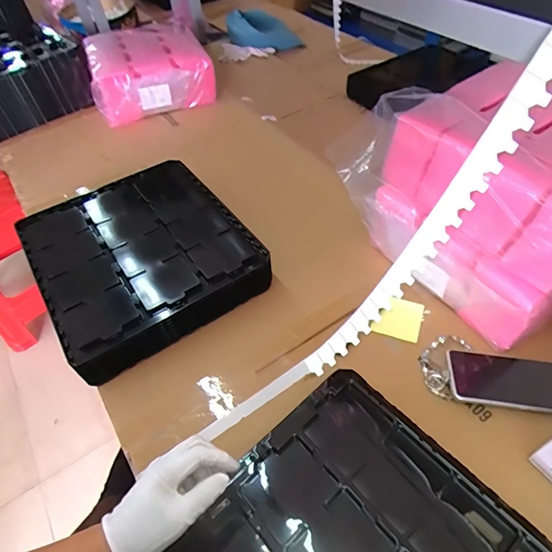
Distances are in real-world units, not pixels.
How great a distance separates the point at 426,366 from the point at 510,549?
0.240 m

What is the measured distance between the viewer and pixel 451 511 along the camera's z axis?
0.461m

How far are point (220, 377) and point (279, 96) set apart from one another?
1.027 meters

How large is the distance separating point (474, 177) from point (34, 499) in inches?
55.08

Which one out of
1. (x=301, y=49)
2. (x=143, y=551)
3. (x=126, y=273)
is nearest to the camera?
(x=143, y=551)

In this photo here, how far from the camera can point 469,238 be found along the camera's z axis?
1.931 ft

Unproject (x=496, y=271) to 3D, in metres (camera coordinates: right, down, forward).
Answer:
(0.310, -0.007, 0.571)

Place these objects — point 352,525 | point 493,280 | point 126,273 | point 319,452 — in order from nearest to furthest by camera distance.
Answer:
point 352,525 → point 319,452 → point 493,280 → point 126,273

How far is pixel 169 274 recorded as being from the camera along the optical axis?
2.221 feet

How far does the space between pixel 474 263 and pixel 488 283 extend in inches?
1.36

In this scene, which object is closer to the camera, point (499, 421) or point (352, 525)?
point (352, 525)

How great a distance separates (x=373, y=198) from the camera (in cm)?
68.7

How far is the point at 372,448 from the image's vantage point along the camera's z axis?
1.670 ft

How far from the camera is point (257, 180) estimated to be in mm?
1391

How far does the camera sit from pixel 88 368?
1.889 ft

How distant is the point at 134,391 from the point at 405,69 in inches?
47.11

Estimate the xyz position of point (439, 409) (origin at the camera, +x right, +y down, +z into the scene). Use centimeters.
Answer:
(23.2, 18.9, 57.3)

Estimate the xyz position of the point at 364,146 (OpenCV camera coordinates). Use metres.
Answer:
(0.151, -0.221, 0.689)

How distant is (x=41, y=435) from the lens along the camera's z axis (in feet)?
4.268

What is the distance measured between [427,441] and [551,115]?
477 millimetres

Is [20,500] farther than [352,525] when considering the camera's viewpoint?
Yes

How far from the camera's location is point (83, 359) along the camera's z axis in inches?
22.51

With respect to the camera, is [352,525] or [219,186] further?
[219,186]
